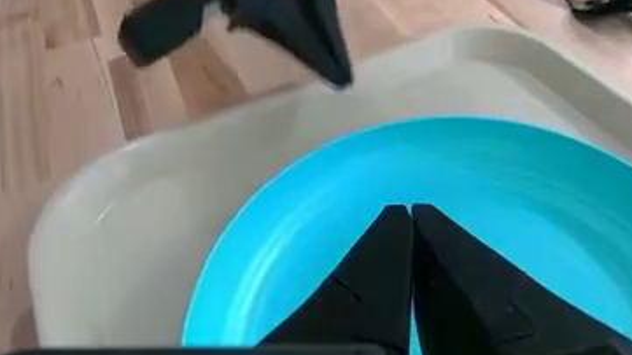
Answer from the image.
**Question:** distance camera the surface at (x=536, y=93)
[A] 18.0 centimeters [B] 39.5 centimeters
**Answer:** B

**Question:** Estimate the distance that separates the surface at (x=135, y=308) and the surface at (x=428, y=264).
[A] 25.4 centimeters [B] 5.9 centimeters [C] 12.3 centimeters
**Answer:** A

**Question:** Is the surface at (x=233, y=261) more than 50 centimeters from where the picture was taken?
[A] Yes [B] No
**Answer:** B

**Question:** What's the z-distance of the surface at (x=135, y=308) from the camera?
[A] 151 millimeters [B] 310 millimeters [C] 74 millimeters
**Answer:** B

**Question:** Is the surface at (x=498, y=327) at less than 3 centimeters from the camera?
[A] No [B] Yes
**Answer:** A

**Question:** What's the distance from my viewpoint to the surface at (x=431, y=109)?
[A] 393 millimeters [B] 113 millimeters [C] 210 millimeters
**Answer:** A

